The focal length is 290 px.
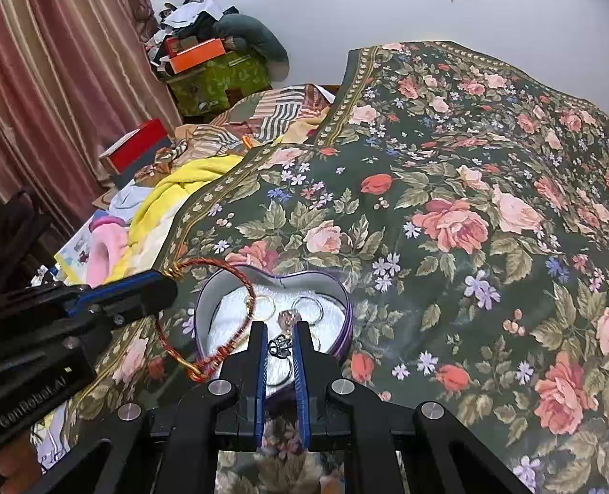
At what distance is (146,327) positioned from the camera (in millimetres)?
238

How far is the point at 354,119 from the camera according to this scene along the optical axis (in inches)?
18.59

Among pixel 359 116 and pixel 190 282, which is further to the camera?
pixel 359 116

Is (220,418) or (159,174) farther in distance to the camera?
(159,174)

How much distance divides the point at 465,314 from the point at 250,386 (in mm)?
152

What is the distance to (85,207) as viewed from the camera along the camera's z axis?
126.5 centimetres

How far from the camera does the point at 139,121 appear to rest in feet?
4.598

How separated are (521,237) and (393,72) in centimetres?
48.2

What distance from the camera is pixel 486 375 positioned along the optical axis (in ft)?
0.484

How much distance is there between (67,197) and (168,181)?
1.287 meters

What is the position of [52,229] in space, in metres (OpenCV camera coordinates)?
(-1.415, -0.119, 1.187)

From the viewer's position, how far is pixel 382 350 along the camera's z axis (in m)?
0.178

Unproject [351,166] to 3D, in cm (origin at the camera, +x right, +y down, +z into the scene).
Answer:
(4.8, -8.1, 28.2)

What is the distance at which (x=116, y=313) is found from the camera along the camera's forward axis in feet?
0.354

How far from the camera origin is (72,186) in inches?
46.54

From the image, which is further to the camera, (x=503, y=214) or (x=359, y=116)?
(x=359, y=116)

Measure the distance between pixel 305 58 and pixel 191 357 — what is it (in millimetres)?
1662
